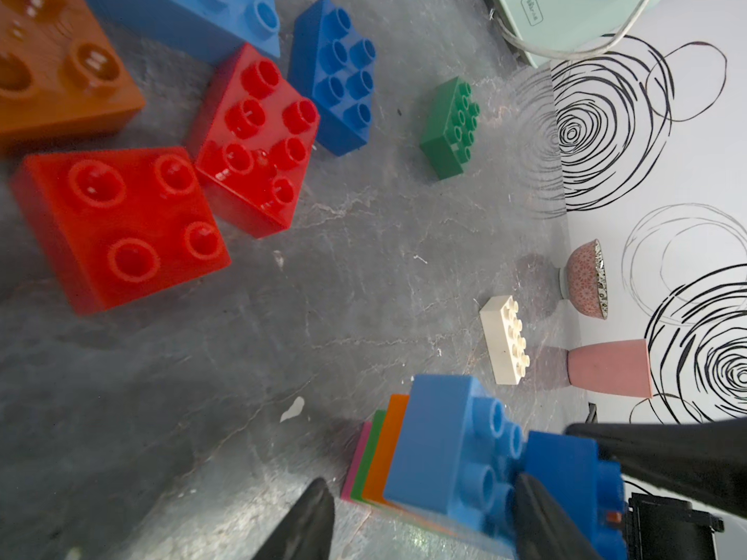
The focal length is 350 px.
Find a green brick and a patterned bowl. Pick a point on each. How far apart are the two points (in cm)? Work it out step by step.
Green brick: at (450, 132), depth ≈ 22.9 cm
Patterned bowl: at (582, 276), depth ≈ 51.3 cm
Gap in the image plane ≈ 23.3 cm
Depth gap = 51.3 - 22.9 = 28.4 cm
Distance = √(gap in the image plane² + depth gap²) = √(23.3² + 28.4²) = 36.7 cm
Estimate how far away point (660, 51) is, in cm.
63.4
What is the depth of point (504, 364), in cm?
29.1
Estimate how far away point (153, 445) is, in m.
0.10
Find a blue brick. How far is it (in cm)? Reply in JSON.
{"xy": [331, 67], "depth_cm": 14.6}
